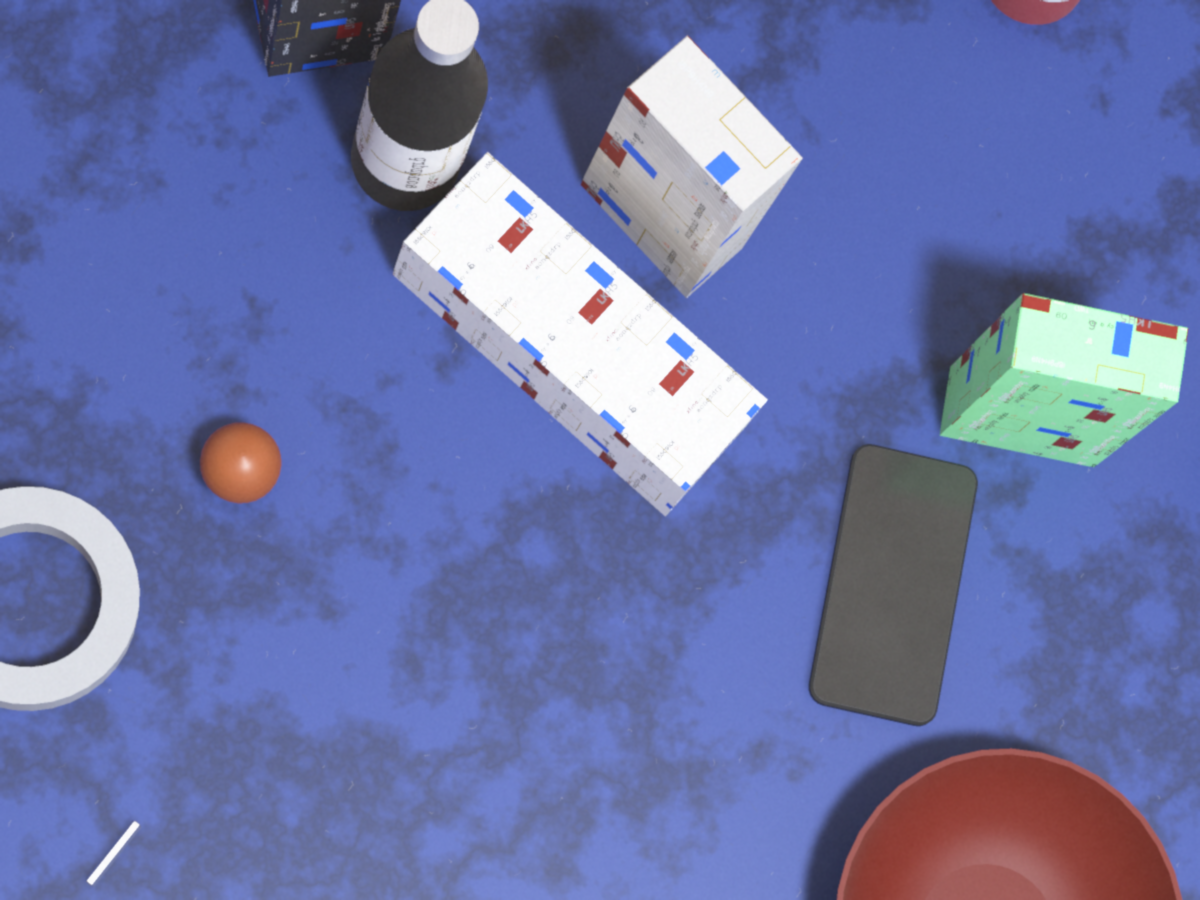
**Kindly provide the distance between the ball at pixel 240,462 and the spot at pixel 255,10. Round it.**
approx. 26 centimetres

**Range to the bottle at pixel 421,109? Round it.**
approx. 196 centimetres

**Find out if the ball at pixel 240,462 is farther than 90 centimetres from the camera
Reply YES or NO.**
YES

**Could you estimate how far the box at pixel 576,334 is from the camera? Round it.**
approx. 204 centimetres

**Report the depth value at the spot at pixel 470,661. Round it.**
approx. 206 centimetres

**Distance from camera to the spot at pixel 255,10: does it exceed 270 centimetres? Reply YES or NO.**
NO

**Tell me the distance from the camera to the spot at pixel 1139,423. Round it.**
approx. 203 centimetres

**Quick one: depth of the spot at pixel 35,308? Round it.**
approx. 207 centimetres

